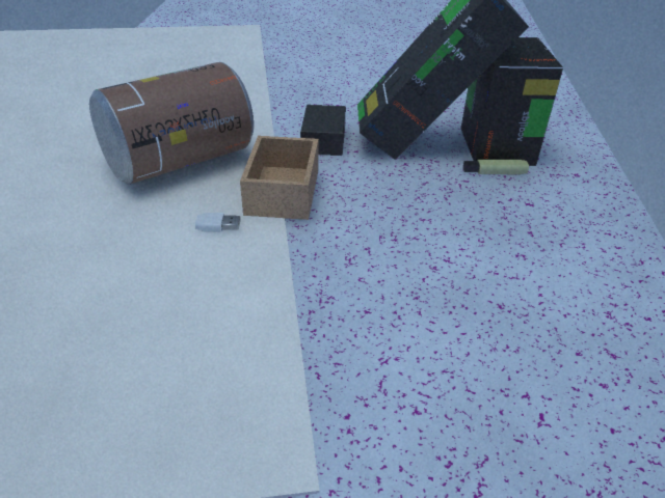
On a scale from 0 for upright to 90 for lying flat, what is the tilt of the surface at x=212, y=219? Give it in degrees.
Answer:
88°.
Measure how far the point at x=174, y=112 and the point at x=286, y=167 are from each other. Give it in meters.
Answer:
0.099 m.
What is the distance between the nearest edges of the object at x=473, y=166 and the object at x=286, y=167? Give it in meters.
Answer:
0.123 m.
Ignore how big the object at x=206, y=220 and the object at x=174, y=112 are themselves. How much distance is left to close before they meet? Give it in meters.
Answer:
0.056 m.
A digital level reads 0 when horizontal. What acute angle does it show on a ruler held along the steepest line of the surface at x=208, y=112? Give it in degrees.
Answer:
63°.
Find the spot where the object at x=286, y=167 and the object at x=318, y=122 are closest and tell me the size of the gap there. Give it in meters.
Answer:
0.031 m.
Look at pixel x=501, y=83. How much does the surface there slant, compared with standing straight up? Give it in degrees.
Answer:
0°.
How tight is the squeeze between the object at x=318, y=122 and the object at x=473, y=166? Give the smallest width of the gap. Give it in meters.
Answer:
0.104 m.
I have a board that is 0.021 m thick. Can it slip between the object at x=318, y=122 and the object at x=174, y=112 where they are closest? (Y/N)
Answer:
Y.
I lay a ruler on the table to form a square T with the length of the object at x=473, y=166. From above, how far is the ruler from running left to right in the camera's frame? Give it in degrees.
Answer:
87°.
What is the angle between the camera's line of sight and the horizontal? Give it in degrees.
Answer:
39°.
